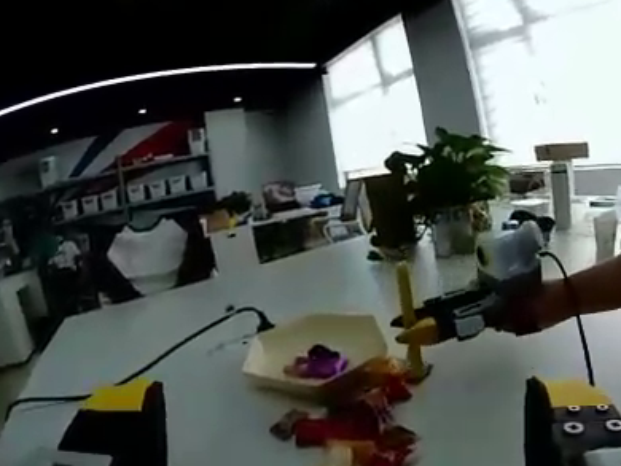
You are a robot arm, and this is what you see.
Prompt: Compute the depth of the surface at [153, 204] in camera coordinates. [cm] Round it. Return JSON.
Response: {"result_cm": 453}

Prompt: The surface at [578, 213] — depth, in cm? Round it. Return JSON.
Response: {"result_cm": 104}

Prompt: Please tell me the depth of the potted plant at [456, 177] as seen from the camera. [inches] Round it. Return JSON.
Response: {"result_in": 34}

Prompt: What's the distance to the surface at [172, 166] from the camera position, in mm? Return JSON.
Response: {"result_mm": 4699}

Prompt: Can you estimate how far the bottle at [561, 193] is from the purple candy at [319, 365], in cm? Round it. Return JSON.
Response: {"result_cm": 97}

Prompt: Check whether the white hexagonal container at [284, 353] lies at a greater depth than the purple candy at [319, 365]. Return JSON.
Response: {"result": true}

